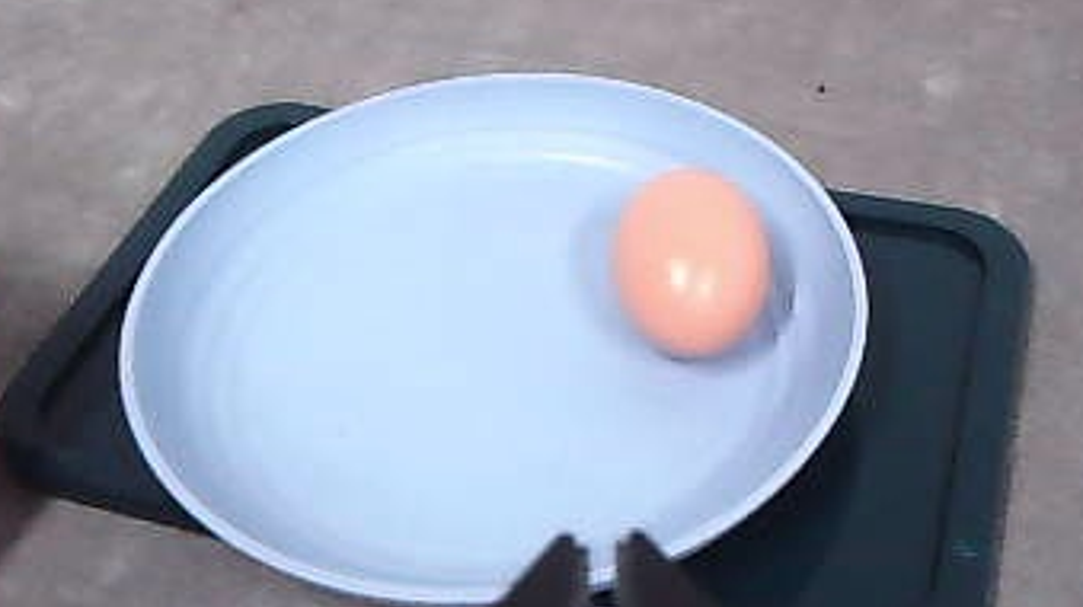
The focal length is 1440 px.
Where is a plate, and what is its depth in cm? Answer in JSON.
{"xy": [388, 375], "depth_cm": 40.1}
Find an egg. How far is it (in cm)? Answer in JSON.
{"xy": [691, 266], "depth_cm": 38.1}
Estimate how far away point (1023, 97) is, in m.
0.492
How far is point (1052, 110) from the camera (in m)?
0.486
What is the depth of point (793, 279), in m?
0.401
